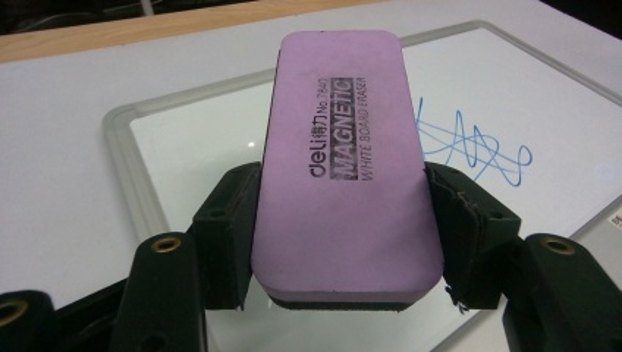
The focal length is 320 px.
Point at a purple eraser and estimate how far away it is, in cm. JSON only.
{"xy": [346, 245], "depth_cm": 7.9}
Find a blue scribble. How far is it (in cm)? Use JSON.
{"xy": [476, 145], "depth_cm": 25.9}
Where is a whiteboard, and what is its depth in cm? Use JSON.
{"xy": [520, 122], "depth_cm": 28.5}
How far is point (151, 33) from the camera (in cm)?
35.8
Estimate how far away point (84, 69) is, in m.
0.284
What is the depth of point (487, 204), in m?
0.071
